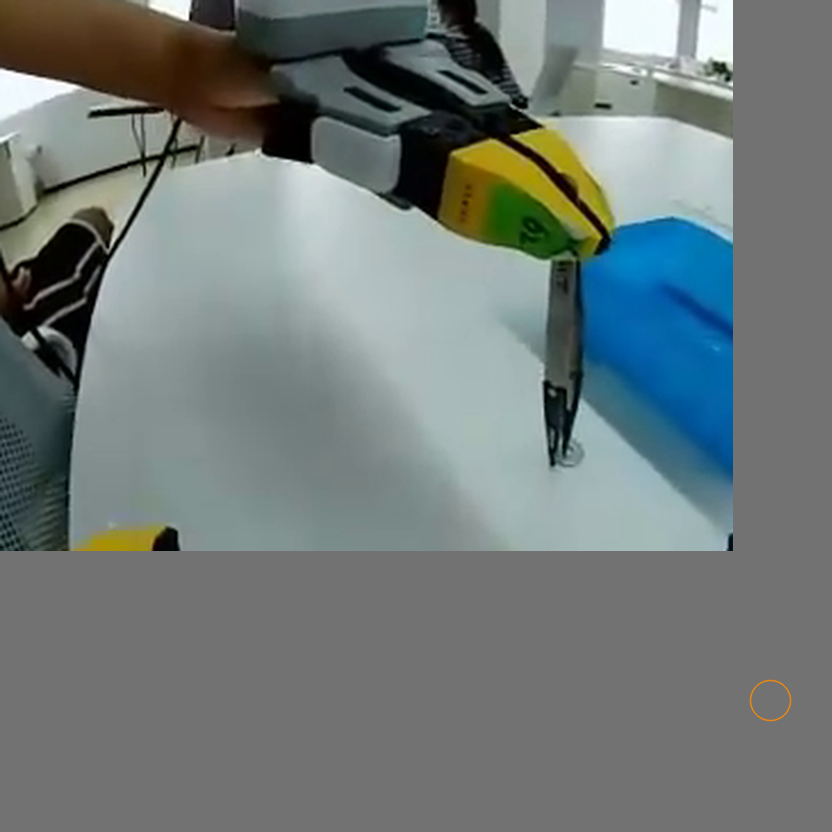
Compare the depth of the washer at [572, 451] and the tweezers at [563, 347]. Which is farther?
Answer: the washer
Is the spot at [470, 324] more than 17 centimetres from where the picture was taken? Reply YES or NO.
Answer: YES
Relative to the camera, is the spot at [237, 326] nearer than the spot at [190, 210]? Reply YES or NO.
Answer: YES
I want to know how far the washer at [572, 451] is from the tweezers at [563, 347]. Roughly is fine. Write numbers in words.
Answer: six centimetres
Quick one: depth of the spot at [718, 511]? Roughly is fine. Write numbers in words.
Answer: fourteen centimetres
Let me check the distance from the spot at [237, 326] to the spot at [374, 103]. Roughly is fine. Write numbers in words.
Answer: eighteen centimetres
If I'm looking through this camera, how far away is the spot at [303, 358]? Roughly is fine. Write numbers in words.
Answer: twenty-six centimetres
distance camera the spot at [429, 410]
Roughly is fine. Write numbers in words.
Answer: twenty-two centimetres
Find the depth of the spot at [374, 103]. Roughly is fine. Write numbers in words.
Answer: sixteen centimetres
